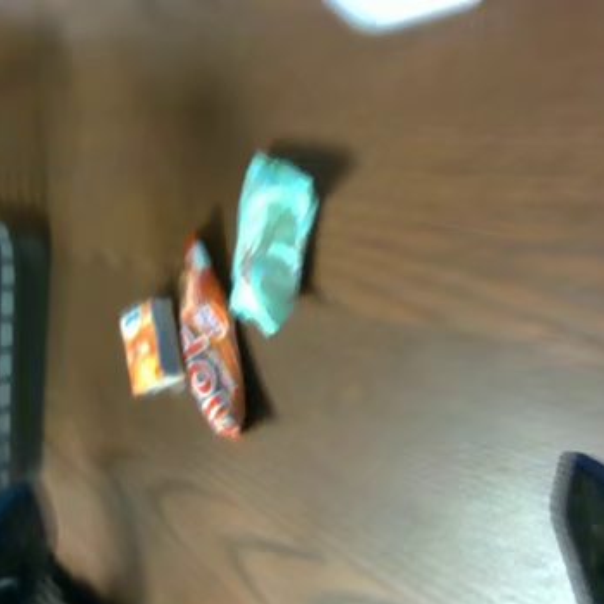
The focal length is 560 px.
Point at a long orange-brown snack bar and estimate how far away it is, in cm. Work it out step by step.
Pixel: (211, 352)
Edge pixels: (192, 240), (224, 436)
Apparent size = √((224 - 192)² + (436 - 240)²) = 199 px
Real size ≈ 15.4 cm
Depth = focal length × real size / apparent size = 560 × 15.4 / 199 = 43.3 cm
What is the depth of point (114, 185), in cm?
56.7
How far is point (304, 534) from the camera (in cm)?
41.0
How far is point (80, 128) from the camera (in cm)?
61.2
